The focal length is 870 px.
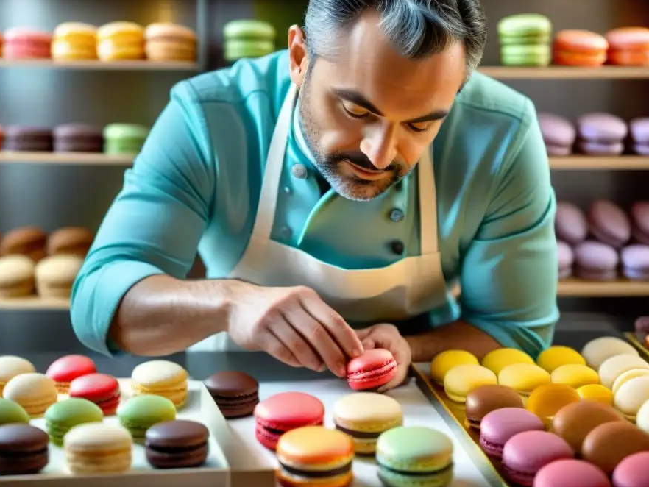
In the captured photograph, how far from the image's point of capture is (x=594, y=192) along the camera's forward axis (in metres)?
3.74

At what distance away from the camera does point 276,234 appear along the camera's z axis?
1.65 meters

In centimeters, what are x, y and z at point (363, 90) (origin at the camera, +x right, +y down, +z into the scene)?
(6, -22, 123)

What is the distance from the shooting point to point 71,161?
3.36 metres

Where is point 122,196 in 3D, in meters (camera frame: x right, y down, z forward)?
(-0.37, -0.09, 1.58)

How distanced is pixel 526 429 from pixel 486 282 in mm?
581

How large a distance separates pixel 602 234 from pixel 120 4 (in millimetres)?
2197

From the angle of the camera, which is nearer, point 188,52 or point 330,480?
point 330,480

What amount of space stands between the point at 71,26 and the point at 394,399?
259 centimetres

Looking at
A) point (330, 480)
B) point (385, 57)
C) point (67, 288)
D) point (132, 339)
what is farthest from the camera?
point (67, 288)

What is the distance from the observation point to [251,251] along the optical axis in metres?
1.68

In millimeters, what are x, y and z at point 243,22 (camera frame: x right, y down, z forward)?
(-313, -859, 3347)

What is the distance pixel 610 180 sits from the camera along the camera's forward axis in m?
3.74

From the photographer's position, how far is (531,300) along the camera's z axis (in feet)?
5.35

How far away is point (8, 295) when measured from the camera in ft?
10.9

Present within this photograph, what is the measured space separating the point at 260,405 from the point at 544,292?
0.72 m

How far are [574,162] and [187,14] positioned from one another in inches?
67.0

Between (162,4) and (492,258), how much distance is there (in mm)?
2466

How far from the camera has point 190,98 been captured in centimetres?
164

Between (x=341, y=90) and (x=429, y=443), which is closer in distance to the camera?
(x=429, y=443)

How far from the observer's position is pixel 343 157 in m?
1.33

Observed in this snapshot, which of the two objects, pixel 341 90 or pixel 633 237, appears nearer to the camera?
pixel 341 90

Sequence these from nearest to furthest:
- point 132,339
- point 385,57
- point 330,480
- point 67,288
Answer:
point 330,480, point 385,57, point 132,339, point 67,288
